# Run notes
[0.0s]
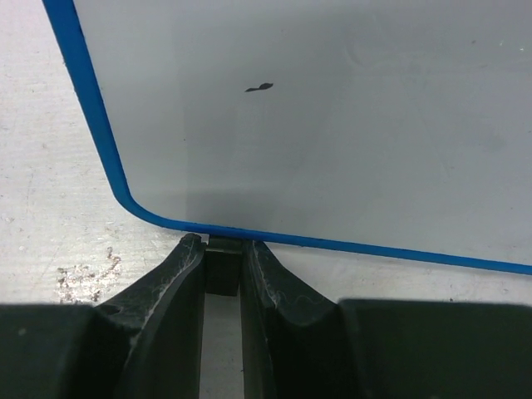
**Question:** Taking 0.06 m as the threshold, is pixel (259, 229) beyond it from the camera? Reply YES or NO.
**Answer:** YES

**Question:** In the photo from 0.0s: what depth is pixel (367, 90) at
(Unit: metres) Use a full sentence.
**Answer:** The camera sees pixel (367, 90) at a depth of 0.078 m.

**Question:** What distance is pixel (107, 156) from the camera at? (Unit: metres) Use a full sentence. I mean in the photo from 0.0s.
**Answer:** The distance between the lens and pixel (107, 156) is 0.096 m.

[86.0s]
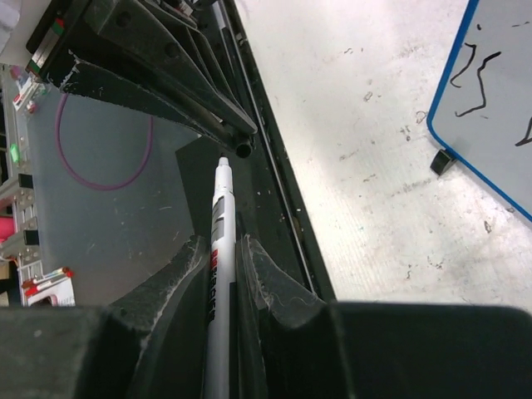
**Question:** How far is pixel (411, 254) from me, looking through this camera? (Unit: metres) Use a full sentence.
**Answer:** The z-distance from the camera to pixel (411, 254) is 0.371 m.

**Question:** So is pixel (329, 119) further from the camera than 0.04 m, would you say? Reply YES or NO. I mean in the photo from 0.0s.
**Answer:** YES

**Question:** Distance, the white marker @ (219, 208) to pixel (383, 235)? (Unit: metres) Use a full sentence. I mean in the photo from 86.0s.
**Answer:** The distance separating the white marker @ (219, 208) and pixel (383, 235) is roughly 0.270 m.

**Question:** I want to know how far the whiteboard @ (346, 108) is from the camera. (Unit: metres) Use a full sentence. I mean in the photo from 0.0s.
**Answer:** From where the picture was taken, the whiteboard @ (346, 108) is about 0.083 m away.

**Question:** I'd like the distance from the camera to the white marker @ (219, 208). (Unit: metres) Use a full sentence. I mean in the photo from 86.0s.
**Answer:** In camera coordinates, the white marker @ (219, 208) has a depth of 0.155 m.

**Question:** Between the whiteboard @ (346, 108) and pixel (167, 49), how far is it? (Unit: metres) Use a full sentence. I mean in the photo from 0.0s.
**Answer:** Measured point to point, pixel (167, 49) and the whiteboard @ (346, 108) are 0.041 m apart.

